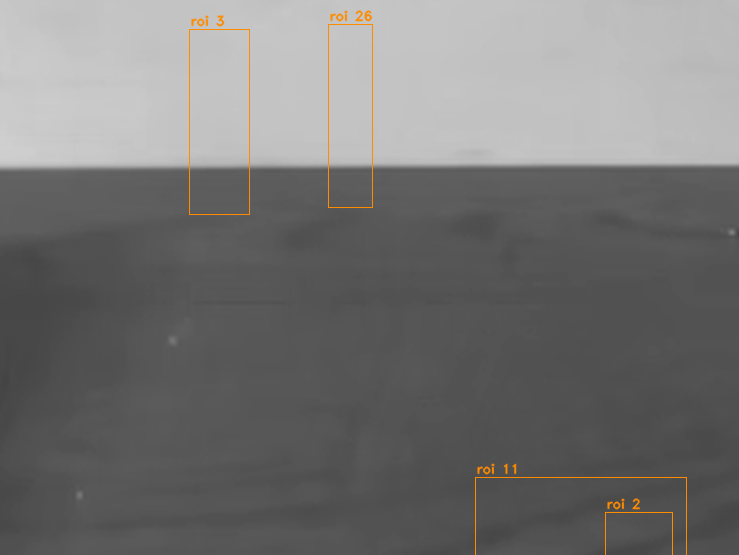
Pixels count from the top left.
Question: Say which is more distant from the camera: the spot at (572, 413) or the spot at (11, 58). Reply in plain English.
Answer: Between the spot at (572, 413) and the spot at (11, 58), the more distant from the lens is the spot at (11, 58).

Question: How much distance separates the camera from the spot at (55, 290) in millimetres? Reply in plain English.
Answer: The spot at (55, 290) has a depth from the camera of 505 millimetres.

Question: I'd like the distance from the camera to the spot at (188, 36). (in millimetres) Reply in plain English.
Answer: From the viewpoint of this photo, the spot at (188, 36) is 582 millimetres away.

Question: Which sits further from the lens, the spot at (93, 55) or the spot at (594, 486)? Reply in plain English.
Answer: Depth comparison of the spot at (594, 486) and the spot at (93, 55): the farther is the spot at (93, 55).

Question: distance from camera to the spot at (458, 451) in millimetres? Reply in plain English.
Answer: The z-distance from the camera to the spot at (458, 451) is 393 millimetres.

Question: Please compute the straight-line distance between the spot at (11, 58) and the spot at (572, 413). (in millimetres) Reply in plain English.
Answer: A straight line from the spot at (11, 58) to the spot at (572, 413) would be 366 millimetres long.

